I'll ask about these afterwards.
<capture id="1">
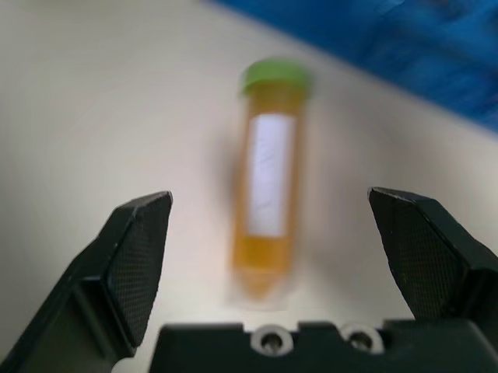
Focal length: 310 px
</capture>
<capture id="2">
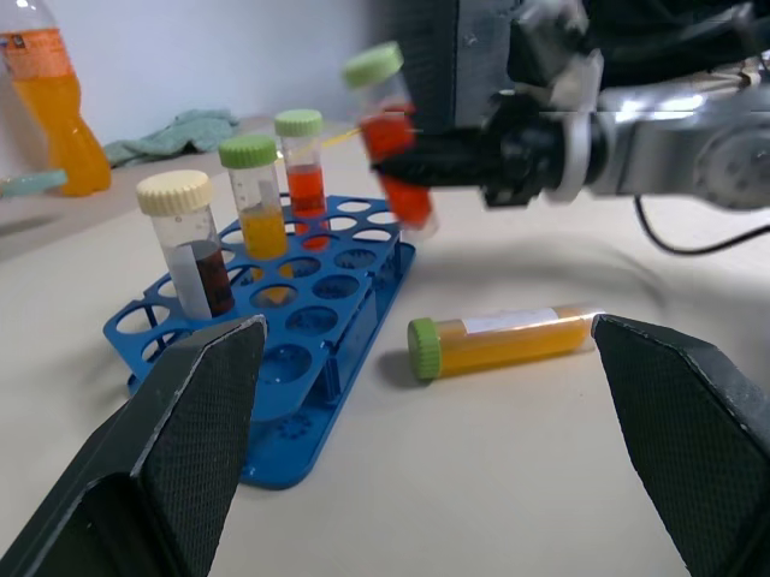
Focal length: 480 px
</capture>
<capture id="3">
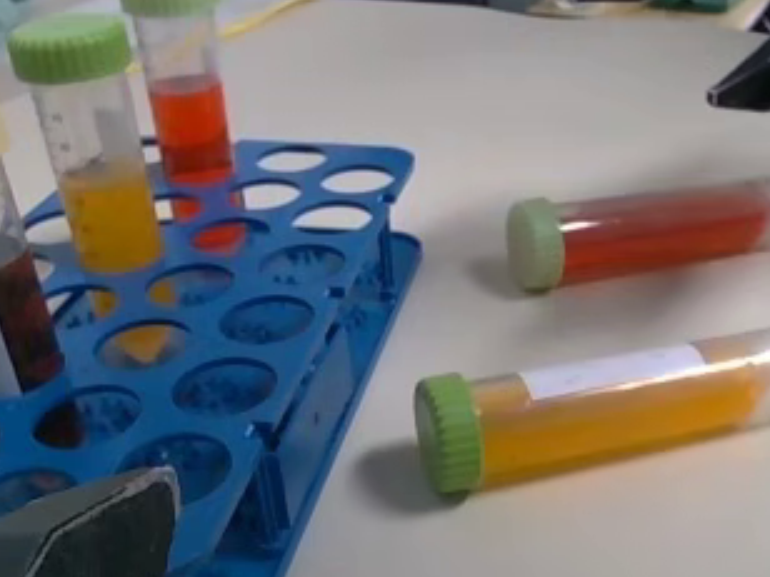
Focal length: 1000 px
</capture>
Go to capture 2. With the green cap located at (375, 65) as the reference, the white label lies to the right in the picture.
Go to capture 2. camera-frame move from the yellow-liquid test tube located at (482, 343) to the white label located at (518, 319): 2 centimeters right, 1 centimeter up and 1 centimeter forward
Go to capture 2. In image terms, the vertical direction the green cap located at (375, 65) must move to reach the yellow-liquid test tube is down.
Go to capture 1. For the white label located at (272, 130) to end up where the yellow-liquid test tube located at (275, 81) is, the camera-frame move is 0 centimeters right, 2 centimeters up and 0 centimeters forward.
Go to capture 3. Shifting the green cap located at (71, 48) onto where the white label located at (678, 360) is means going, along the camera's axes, 17 centimeters right, 9 centimeters down and 2 centimeters forward.
